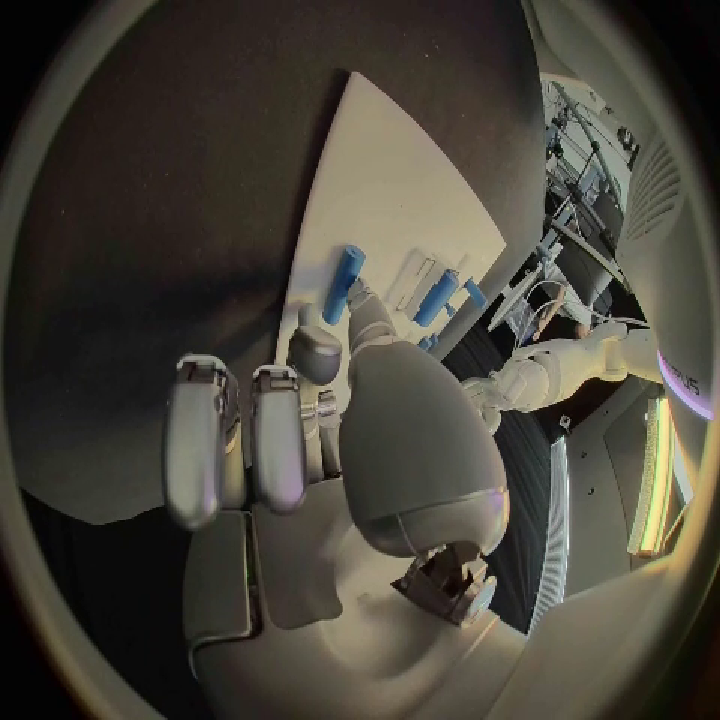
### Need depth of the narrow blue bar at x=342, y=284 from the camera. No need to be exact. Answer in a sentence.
I'd say 5 in.

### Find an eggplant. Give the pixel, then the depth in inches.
I can't see the eggplant here.

